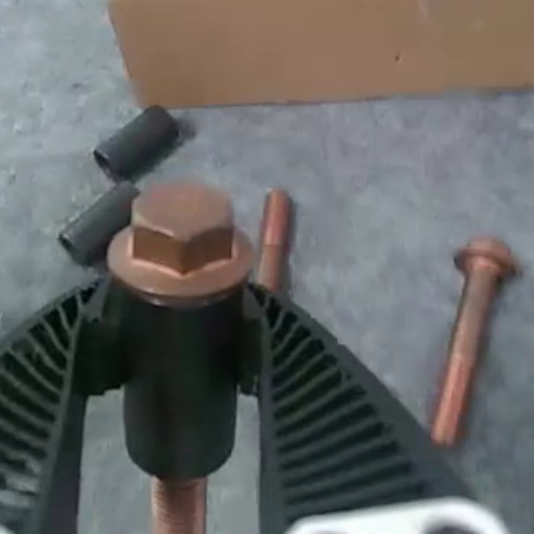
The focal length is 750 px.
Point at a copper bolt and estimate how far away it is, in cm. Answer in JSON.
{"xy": [488, 265], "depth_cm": 25.8}
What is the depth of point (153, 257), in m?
0.11
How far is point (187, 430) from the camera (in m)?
0.12
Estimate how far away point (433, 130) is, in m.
0.32
